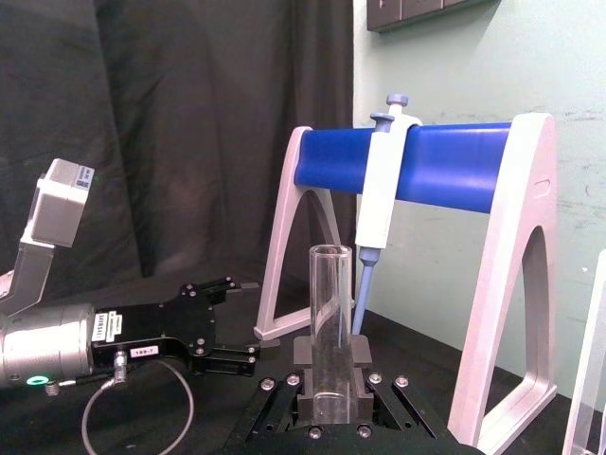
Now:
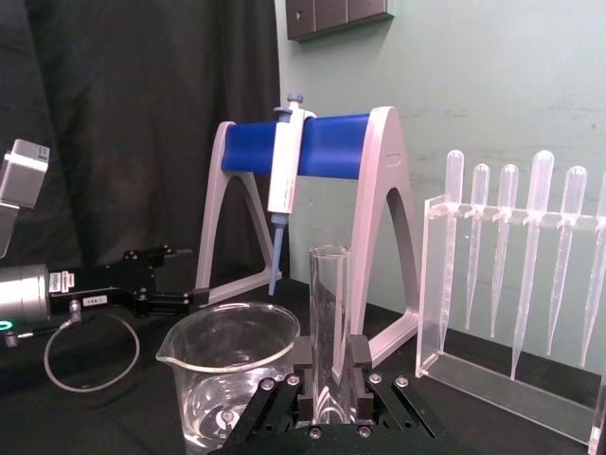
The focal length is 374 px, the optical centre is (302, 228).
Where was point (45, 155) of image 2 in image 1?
[87, 180]
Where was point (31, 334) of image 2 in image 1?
[74, 381]
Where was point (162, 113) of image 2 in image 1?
[227, 114]
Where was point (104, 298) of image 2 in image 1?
[155, 348]
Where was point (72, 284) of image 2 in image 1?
[119, 330]
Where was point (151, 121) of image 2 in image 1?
[215, 123]
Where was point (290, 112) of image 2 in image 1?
[391, 118]
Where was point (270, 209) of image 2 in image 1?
[359, 241]
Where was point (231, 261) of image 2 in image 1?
[296, 279]
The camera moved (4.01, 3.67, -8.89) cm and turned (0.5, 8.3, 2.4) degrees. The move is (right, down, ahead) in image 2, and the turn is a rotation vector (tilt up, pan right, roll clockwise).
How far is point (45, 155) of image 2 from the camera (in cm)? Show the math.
Same point in image 1: (87, 180)
Lens distortion: small
With the camera's turn undone = (87, 180) rotated by (-0.5, -8.3, -2.4) degrees = (6, 190)
Shift in x = 6 - 45 = -39 px
Pixels from centre = 6 - 302 = -296 px
Depth = (focal length × move right - pixels from centre × move ahead) / shift = (374 × 4.01 - (-296) × (-8.89)) / (-39) = (1499.74 - 2631.44) / (-39) = -1131.7 / (-39) = 29.0 cm
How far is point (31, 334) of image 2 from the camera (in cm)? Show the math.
Same point in image 1: (74, 381)
Lens distortion: small
With the camera's turn undone = (74, 381) rotated by (-0.5, -8.3, -2.4) degrees = (-1, 413)
Shift in y = 413 - 334 = 79 px
Pixels from centre = 413 - 228 = 185 px
Depth = (focal length × move down - pixels from centre × move ahead) / shift = (374 × 3.67 - 185 × (-8.89)) / 79 = (1372.58 - (-1644.65)) / 79 = 3017.23 / 79 = 38.2 cm
